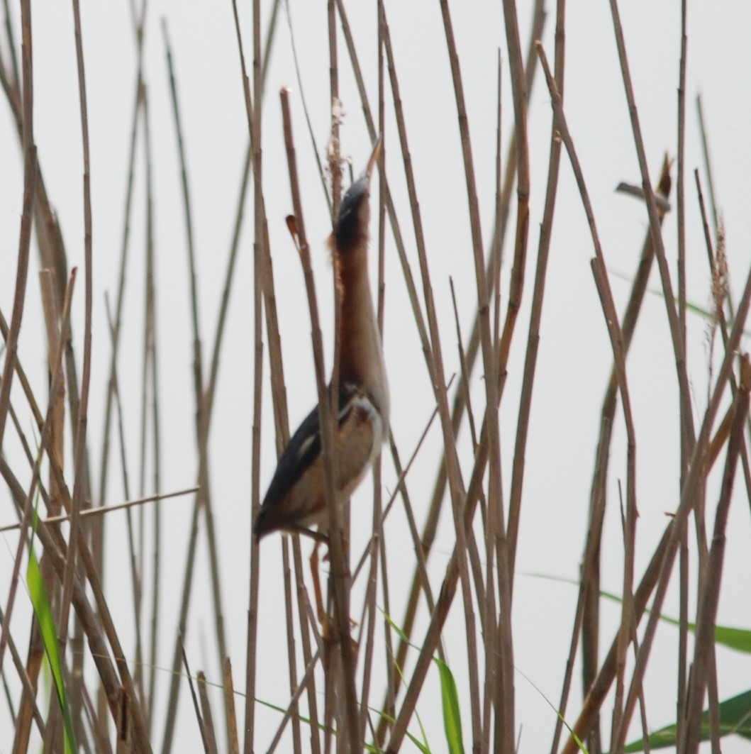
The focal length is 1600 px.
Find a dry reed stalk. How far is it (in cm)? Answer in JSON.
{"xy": [472, 343], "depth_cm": 145.4}
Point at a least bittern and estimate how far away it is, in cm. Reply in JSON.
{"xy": [356, 391], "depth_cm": 124.7}
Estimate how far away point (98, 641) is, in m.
1.268
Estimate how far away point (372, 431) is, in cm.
124.1
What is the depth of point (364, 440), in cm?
123.9
